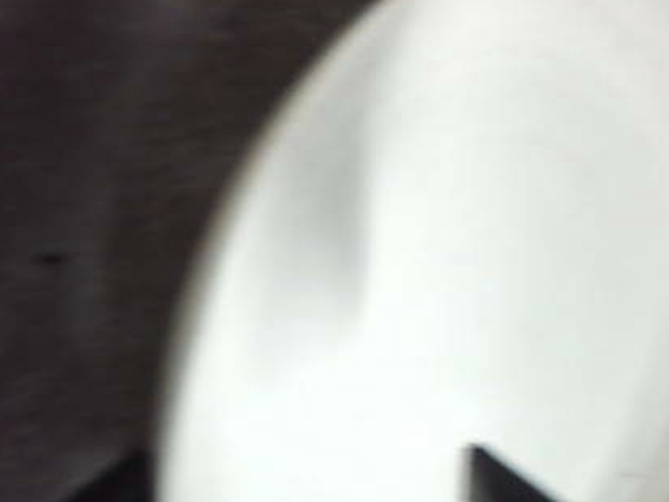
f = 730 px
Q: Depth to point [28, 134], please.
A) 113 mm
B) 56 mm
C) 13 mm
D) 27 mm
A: A
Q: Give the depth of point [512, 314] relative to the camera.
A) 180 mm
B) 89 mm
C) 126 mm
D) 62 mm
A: A
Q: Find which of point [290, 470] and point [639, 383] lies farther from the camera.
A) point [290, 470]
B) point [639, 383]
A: B
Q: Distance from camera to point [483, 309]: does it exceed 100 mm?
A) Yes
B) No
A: A
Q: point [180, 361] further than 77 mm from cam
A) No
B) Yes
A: B
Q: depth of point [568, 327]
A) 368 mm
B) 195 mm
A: B
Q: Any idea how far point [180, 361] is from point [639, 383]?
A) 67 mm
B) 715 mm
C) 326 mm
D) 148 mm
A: D
